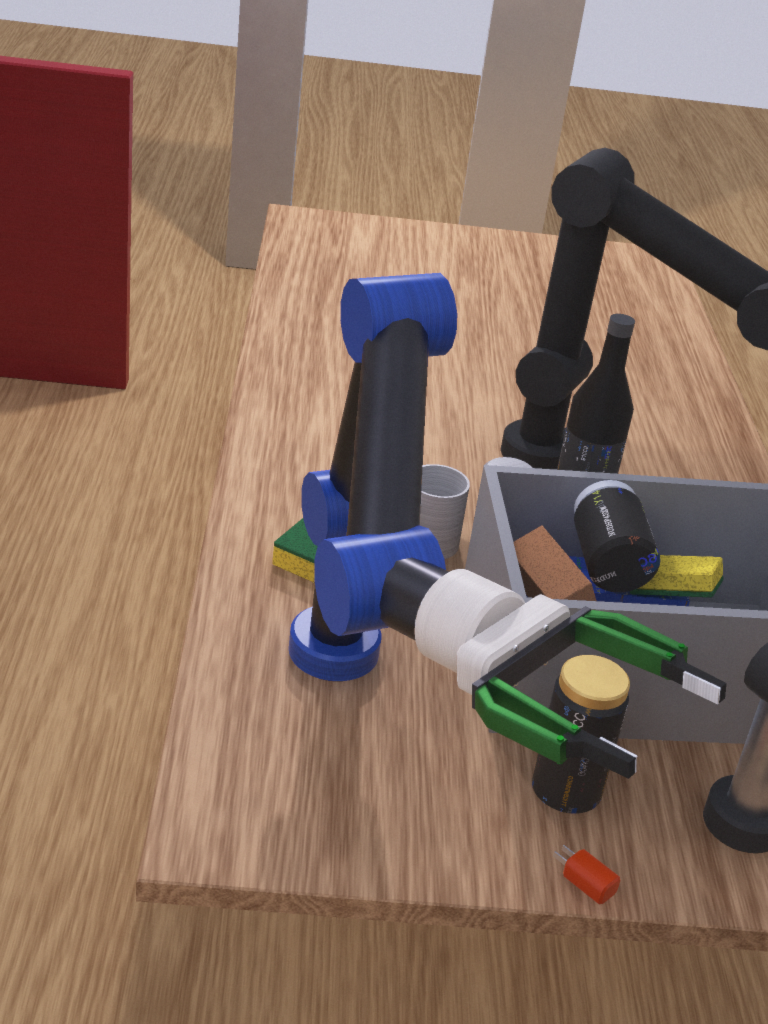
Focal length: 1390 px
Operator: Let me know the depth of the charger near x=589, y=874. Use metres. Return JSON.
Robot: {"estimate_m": 1.28}
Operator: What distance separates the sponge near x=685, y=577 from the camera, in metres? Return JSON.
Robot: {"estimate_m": 1.51}
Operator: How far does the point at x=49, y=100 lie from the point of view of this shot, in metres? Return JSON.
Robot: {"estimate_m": 2.84}
